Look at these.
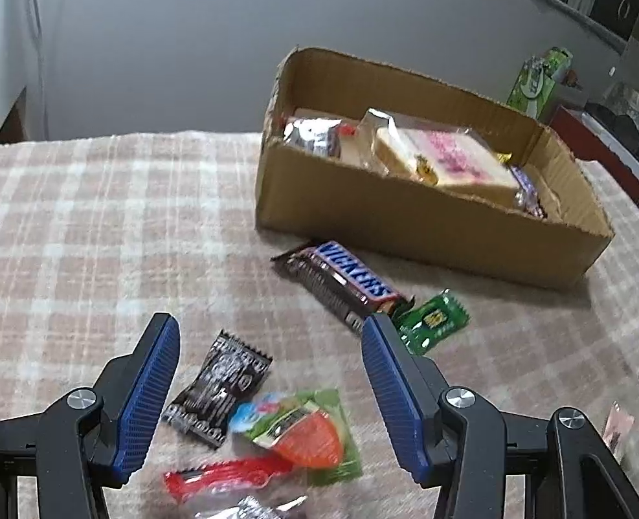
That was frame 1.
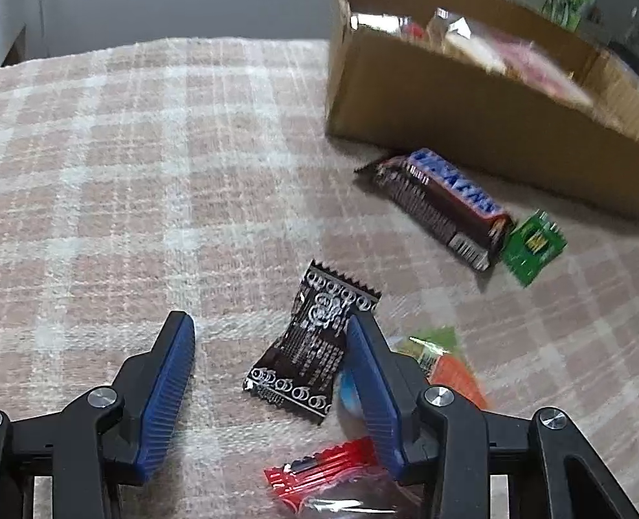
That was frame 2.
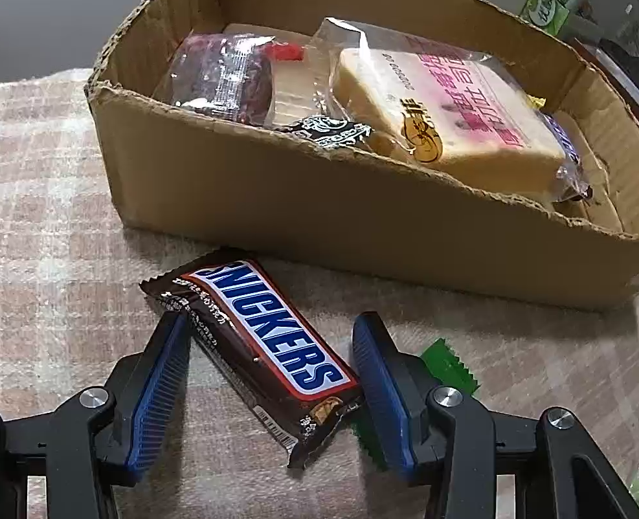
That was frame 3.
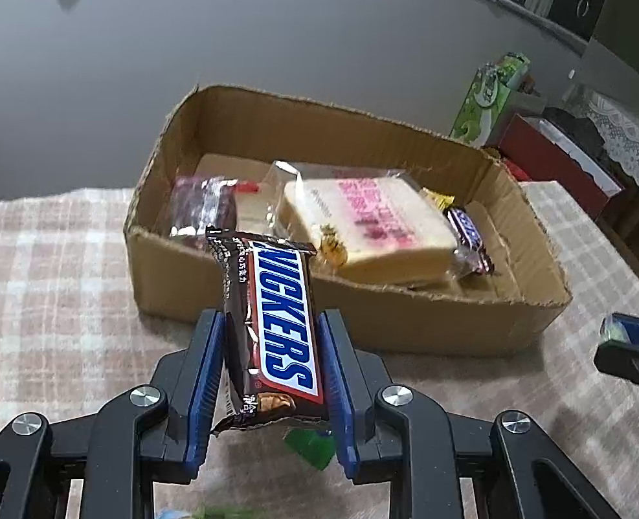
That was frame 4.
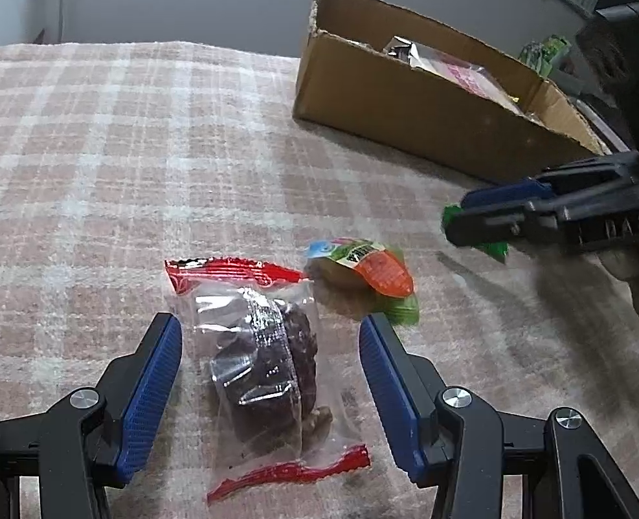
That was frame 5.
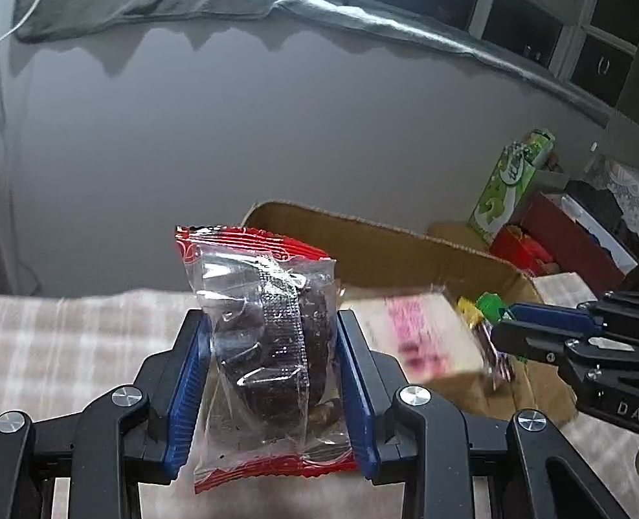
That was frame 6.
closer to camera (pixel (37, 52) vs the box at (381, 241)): the box at (381, 241)
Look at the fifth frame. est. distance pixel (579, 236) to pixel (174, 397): 16.9 cm
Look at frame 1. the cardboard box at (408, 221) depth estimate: 22.6 cm
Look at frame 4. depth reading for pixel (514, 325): 21.2 cm
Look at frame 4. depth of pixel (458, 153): 32.0 cm
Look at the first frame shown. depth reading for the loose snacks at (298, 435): 14.8 cm
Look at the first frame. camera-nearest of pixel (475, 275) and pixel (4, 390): pixel (4, 390)
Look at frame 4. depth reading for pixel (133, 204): 16.9 cm
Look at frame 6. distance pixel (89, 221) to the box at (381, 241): 57.3 cm
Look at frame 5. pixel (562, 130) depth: 32.3 cm
